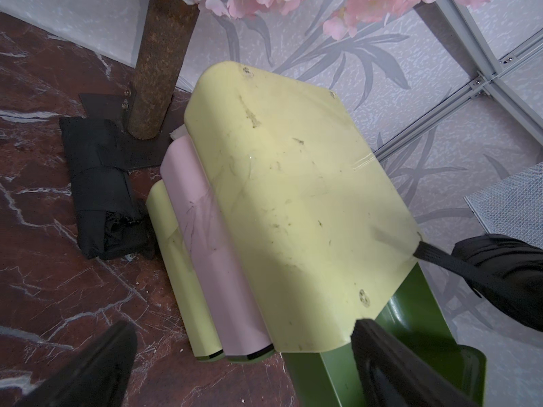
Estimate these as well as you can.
Aligning the fingers with the brown post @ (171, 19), as seen in the wrist camera, takes a vertical move of 141 mm up.
To line up with the brown post, the gripper must shift left.
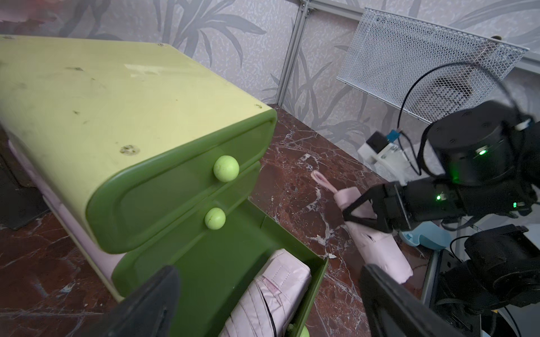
Aligning the fingers with the green drawer @ (152, 192), as seen in the wrist camera, takes a vertical move of 18 mm up.
To line up with the green drawer @ (152, 192), the gripper must shift left.
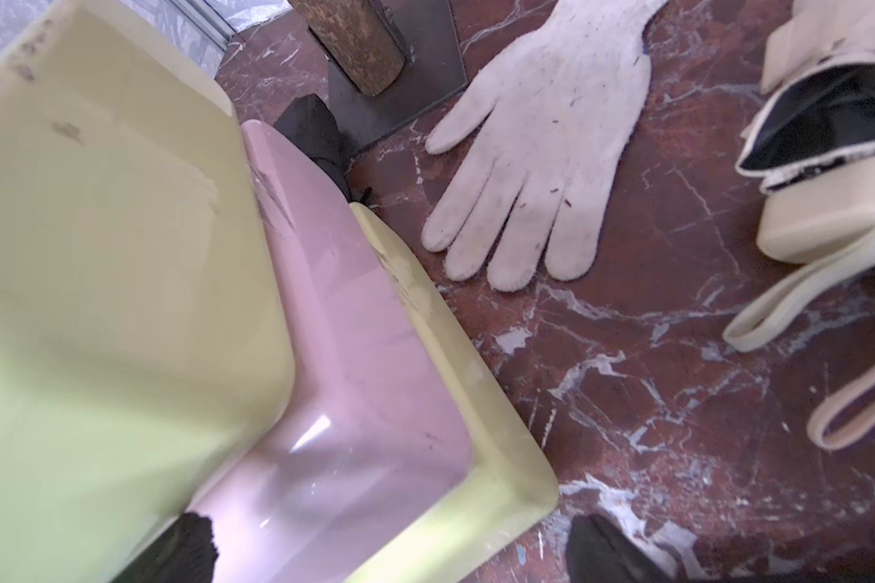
Aligning the fingers with the white glove @ (561, 90), as seen in the wrist camera, takes a vertical move of 70 mm up.
To line up with the white glove @ (561, 90), the gripper must shift right.
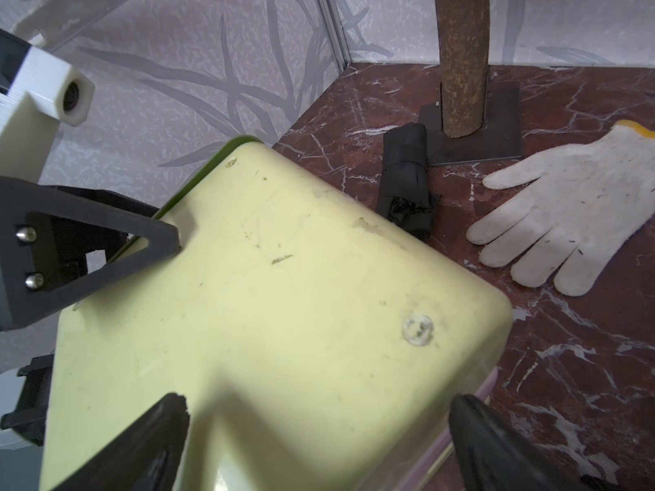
To line up with the white glove @ (592, 197), the gripper must shift right.
